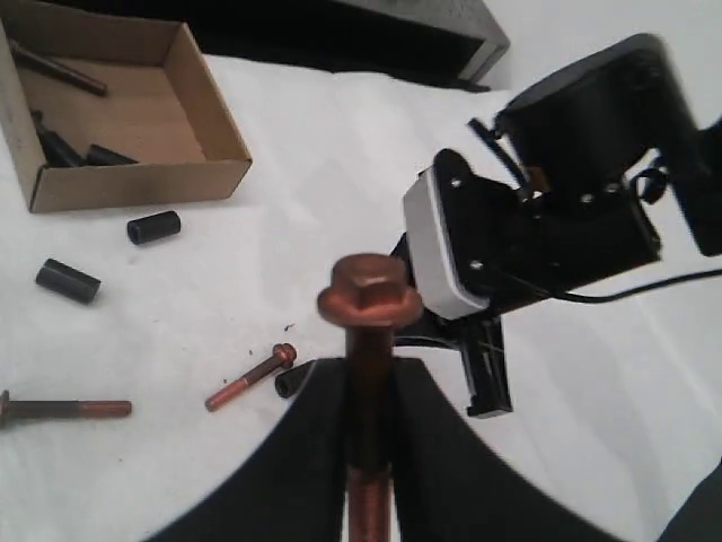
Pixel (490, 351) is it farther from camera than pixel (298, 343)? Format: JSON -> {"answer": false}
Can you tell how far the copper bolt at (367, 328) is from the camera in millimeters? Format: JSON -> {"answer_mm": 99}
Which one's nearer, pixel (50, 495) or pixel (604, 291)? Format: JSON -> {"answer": "pixel (50, 495)"}
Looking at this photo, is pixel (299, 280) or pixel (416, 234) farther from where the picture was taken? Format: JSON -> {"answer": "pixel (299, 280)"}
